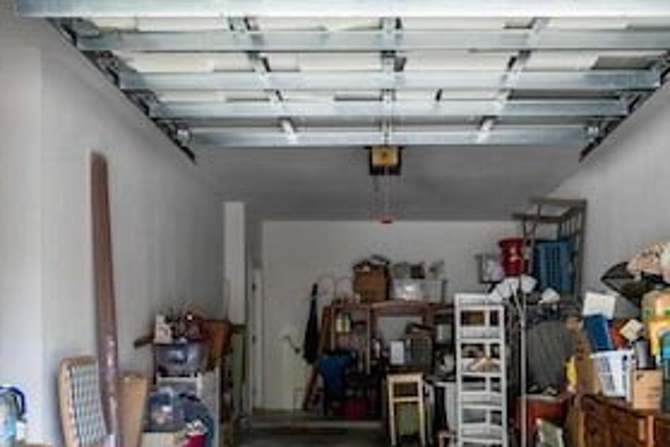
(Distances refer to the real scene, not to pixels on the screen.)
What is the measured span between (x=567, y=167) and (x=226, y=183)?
11.3 ft

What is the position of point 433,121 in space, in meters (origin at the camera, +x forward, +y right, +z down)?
(4.91, 0.72, -0.69)

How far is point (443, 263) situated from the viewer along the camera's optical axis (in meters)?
8.98

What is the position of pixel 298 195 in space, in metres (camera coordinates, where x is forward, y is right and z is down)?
(7.72, -0.38, -0.26)

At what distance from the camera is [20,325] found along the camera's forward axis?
3.56 meters

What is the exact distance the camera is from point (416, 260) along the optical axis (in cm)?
910

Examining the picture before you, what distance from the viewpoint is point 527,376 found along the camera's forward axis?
522cm

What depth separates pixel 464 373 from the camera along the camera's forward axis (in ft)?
16.8

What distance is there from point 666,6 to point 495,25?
753 mm

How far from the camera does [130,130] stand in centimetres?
497

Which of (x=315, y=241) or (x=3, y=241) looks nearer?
(x=3, y=241)

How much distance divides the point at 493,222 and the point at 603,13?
6391 mm

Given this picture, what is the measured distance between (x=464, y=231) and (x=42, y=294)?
647 cm

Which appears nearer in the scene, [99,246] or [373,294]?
[99,246]

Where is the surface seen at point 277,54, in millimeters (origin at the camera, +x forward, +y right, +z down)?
(3629, -282, -834)

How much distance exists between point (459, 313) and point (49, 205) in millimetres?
3052

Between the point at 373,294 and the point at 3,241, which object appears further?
the point at 373,294

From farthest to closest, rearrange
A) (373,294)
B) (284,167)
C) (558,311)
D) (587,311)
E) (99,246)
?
(373,294) > (284,167) > (558,311) > (99,246) > (587,311)

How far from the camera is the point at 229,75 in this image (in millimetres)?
3931

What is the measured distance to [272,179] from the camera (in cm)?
705

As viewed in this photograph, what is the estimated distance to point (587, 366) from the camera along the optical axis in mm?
3515

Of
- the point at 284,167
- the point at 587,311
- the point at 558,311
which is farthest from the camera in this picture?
the point at 284,167

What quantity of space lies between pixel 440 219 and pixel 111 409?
595 cm
